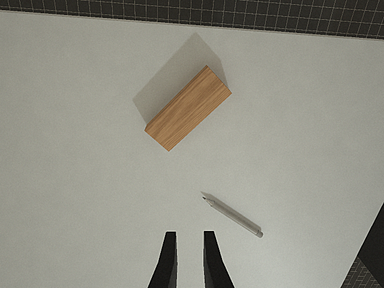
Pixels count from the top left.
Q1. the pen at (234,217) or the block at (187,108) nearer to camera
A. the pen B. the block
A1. B

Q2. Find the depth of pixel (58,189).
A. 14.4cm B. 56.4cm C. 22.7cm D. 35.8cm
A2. D

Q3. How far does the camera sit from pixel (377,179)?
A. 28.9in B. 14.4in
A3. B

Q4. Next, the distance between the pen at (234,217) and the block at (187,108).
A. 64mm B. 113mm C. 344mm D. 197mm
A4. D

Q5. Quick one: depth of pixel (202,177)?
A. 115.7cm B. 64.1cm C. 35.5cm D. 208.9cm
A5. C

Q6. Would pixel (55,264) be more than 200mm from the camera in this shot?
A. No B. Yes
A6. B

